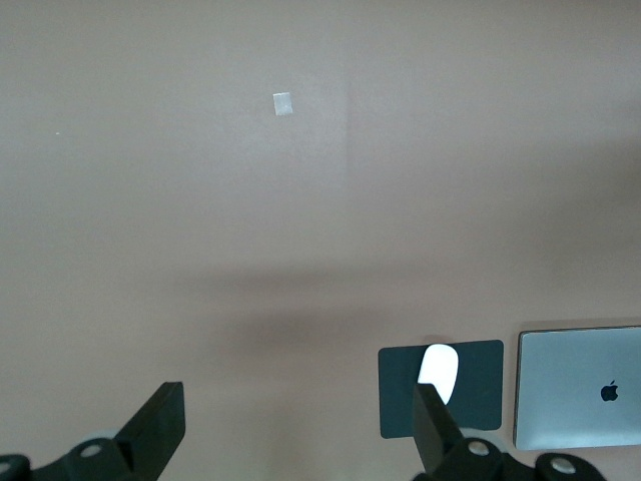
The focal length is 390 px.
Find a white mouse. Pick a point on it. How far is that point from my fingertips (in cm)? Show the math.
Where the fingertips would meet: at (299, 391), depth: about 16.4 cm
White mouse: at (439, 366), depth: about 62.6 cm
Ahead = object depth - fingertip depth = 62.6 - 16.4 = 46.2 cm
Right of the fingertips: about 19.7 cm
Down from the fingertips: about 13.4 cm
Distance = sqrt(ahead^2 + right^2 + down^2) = sqrt(46.2^2 + 19.7^2 + 13.4^2) = 52.0 cm
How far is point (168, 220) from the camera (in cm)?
58.1
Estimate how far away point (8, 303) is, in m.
0.591
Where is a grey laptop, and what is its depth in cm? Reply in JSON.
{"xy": [579, 375], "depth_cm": 64.4}
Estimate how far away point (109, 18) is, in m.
0.532
